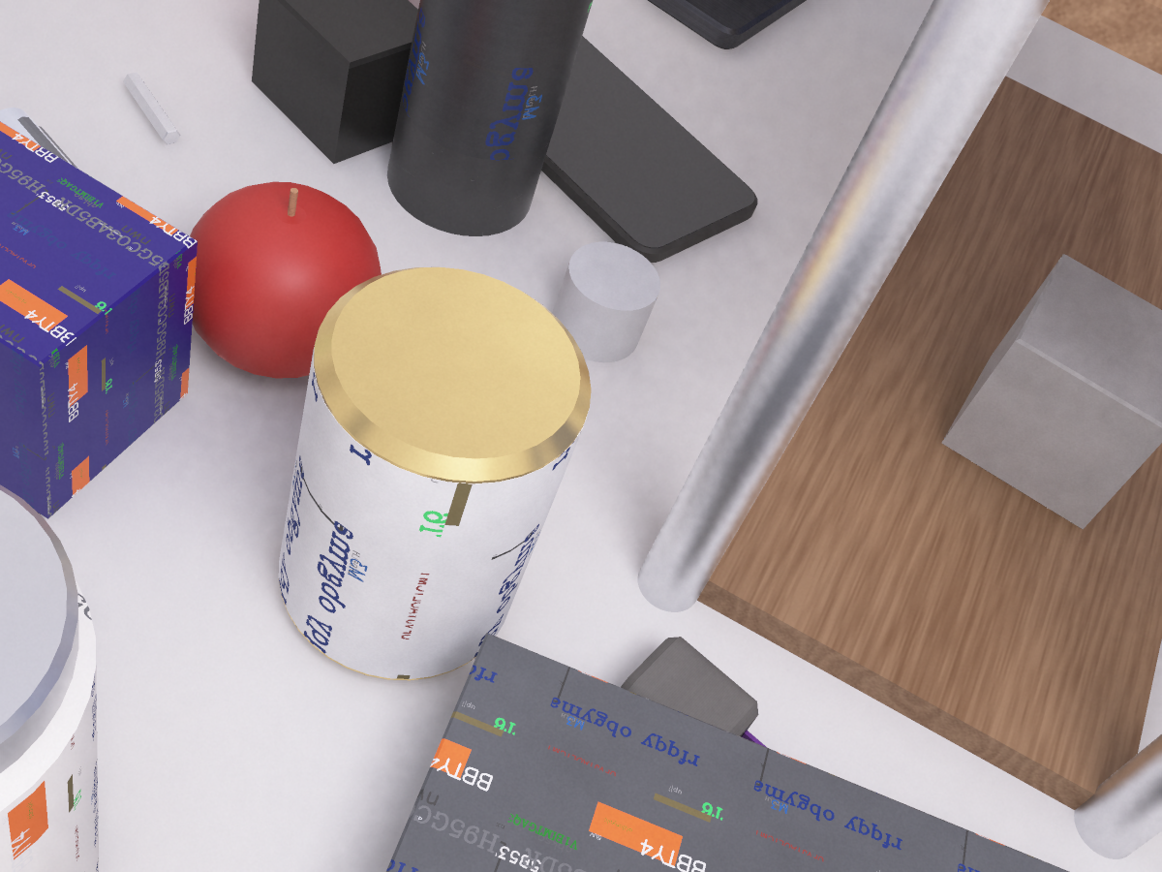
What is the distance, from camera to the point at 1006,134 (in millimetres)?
682

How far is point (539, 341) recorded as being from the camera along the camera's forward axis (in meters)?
0.382

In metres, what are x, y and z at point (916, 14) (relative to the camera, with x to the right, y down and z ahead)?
(0.179, -0.225, 0.755)

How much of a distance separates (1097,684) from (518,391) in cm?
24.4

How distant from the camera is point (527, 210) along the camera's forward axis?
575mm

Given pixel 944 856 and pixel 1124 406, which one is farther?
pixel 1124 406

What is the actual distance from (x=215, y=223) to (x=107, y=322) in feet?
0.223

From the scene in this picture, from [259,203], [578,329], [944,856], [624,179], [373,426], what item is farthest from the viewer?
[624,179]

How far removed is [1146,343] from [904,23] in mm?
301

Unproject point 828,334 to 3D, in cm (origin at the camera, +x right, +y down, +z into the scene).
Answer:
(6.5, -2.6, 37.0)

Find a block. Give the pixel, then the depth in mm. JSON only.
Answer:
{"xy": [1069, 394], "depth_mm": 495}

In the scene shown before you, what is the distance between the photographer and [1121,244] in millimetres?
649

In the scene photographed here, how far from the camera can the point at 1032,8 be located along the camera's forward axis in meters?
0.295

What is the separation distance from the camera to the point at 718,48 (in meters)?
0.688

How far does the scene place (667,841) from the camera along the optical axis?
1.235ft

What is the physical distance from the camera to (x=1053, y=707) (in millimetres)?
473

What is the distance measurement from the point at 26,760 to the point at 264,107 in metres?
0.368

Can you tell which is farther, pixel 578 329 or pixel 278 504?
pixel 578 329
